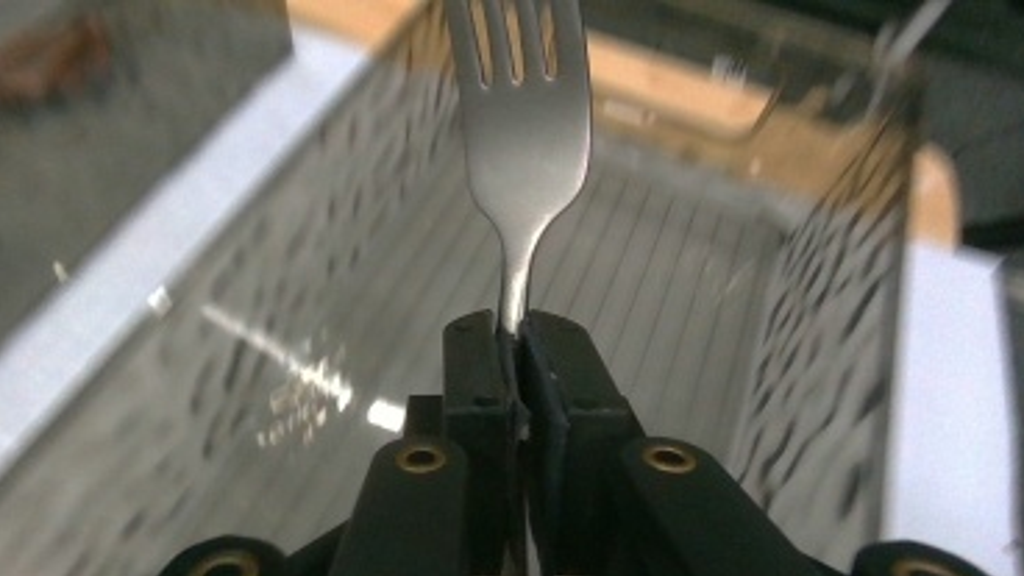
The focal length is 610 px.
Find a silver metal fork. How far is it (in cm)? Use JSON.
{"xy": [527, 104], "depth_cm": 10.8}
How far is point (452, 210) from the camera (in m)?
0.245
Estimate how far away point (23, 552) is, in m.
0.121
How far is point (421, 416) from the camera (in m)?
0.087
